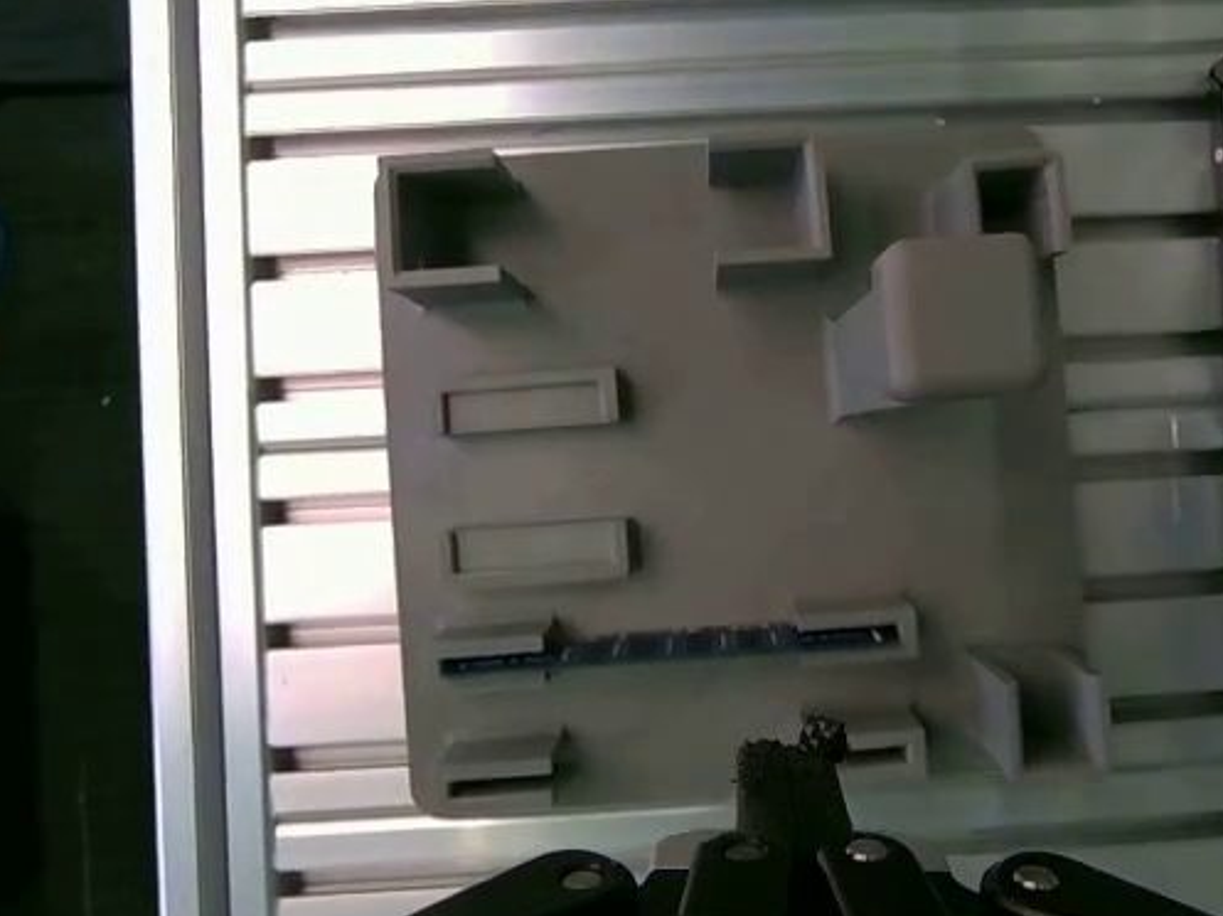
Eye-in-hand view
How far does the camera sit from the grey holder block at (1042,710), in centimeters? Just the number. 29.2
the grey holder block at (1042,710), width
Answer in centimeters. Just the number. 3.9
